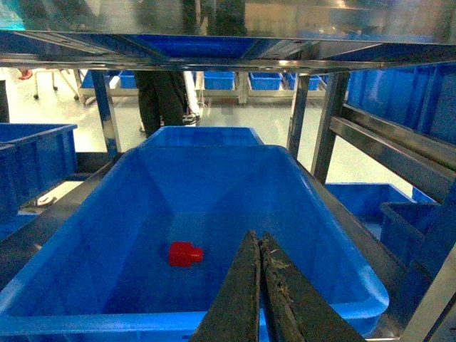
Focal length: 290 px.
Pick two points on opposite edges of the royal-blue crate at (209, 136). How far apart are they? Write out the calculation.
True size ~ 33.2 cm
Opposite edges: (151, 136), (258, 136)
Size in pixels = 258 - 151 = 107 px
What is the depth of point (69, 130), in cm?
99.4
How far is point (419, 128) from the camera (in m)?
0.620
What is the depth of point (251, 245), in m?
0.089
